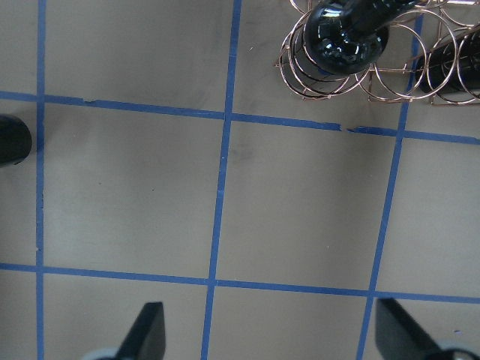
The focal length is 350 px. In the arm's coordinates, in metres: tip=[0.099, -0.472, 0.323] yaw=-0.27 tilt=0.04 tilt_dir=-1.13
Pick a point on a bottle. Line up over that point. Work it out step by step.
Bottle: pixel (346, 31)
Going straight down, the gripper lands at: (244, 192)
Offset right in the image ≈ 0.078 m
Offset up in the image ≈ 0.158 m
Image right, in the arm's axes = (cos(yaw), sin(yaw)) = (cos(-0.27), sin(-0.27)) = (0.964, -0.267)
Image up, in the arm's axes = (-sin(yaw), cos(yaw)) = (0.267, 0.964)
Move = offset right × image right + offset up × image up = 0.078 × (0.964, -0.267) + 0.158 × (0.267, 0.964) = (0.117, 0.131) m
Goal = tip + move = (0.099, -0.472) + (0.117, 0.131) = (0.216, -0.341) m
Distance to move = √(0.117² + 0.131²) = 0.176 m
Lined up to begin with (within 0.02 m)? 0.176 ≥ 0.02, so no
